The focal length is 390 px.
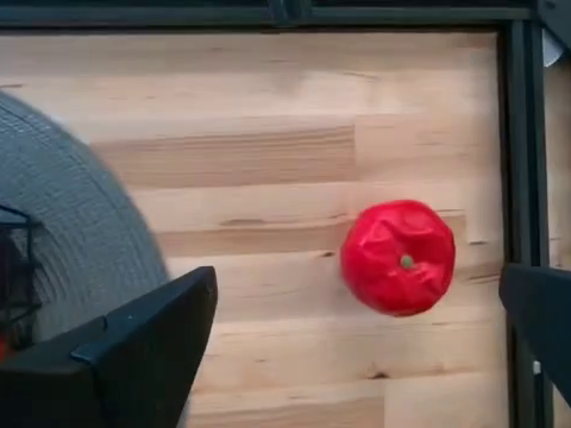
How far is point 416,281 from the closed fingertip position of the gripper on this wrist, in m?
0.113

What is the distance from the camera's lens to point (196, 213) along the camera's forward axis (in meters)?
0.263

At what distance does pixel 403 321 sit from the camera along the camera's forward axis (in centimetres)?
26.8

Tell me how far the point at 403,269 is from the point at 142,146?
7.18 inches

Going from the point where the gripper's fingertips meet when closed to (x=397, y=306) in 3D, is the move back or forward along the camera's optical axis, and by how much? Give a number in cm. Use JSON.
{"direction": "forward", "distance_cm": 10.2}

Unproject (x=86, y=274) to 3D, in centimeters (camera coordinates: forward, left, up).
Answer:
(25.7, 12.5, -3.8)

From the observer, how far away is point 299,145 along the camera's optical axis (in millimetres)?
265

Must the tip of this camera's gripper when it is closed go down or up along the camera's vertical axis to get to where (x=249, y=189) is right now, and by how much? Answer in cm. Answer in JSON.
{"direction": "up", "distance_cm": 3.5}

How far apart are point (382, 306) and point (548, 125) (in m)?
0.187

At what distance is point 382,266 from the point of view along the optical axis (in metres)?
0.208

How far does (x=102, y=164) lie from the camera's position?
258 mm

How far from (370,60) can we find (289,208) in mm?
118

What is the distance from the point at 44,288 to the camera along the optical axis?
25.6 centimetres

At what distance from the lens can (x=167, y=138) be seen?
10.30 inches

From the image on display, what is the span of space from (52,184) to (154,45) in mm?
110

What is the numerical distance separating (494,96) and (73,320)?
323 millimetres

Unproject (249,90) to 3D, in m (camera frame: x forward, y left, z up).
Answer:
(0.263, 0.024, 0.083)

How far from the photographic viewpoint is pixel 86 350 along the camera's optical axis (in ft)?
0.210

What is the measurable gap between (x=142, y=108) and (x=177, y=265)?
10.5 centimetres

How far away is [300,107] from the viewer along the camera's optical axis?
10.43 inches

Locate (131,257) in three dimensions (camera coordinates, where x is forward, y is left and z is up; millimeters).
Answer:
(259, 98, -28)

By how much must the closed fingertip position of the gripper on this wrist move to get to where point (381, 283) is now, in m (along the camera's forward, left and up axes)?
(0.101, -0.031, -0.019)
